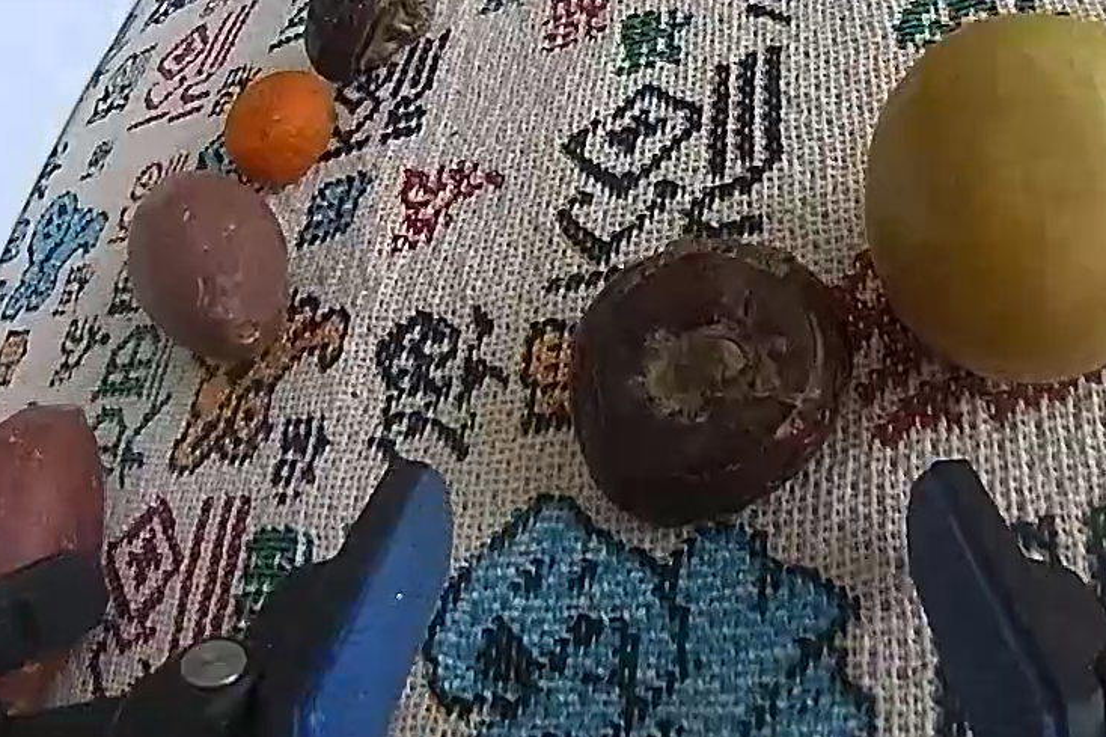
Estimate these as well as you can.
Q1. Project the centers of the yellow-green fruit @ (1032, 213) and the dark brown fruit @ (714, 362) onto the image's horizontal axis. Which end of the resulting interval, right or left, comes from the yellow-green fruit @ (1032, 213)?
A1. Right

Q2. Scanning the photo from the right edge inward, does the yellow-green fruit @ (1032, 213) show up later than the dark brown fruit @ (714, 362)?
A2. No

